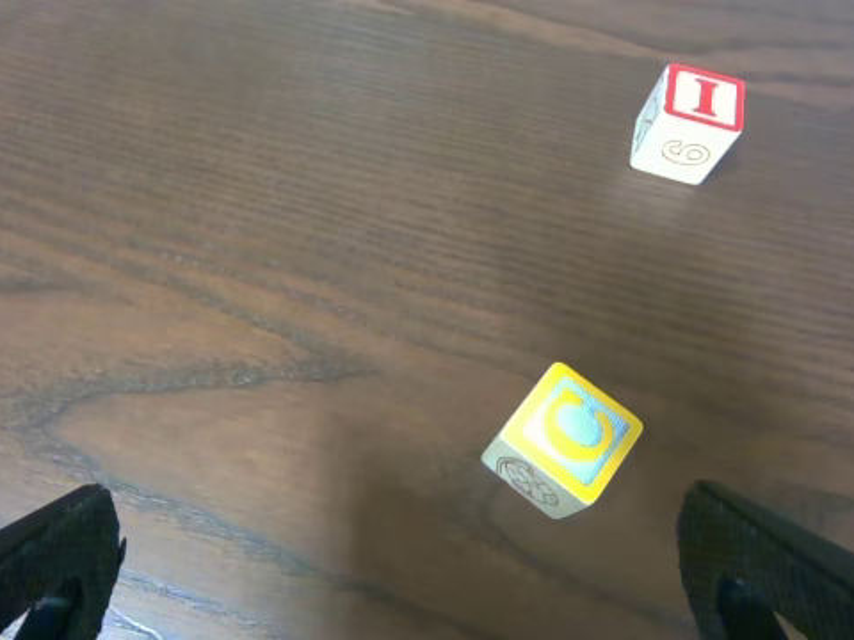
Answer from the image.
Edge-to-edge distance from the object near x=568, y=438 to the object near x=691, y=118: 11.1 centimetres
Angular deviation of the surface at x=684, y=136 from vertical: 2°
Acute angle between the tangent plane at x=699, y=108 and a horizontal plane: 1°
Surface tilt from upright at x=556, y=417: 88°
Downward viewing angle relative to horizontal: 63°
